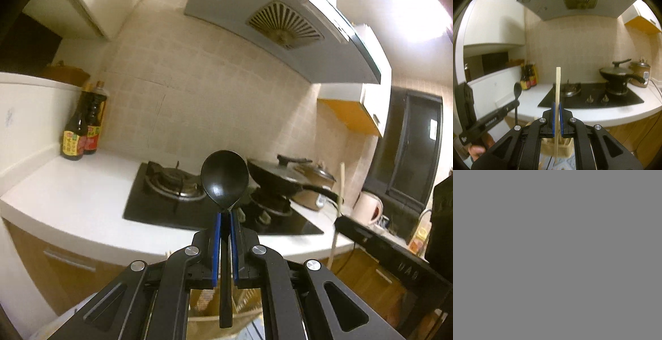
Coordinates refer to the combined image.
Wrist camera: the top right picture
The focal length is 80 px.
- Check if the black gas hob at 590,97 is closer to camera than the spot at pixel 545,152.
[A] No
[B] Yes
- A
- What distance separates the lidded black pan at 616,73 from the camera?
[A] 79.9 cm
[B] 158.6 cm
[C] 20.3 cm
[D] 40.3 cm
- D
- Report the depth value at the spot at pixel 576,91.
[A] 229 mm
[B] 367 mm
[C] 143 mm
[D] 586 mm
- D
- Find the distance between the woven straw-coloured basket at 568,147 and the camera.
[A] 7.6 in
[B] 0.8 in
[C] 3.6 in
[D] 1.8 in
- A
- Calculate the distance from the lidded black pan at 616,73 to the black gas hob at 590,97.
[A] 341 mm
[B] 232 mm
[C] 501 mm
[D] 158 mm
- B
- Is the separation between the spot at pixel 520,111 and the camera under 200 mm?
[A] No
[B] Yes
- A
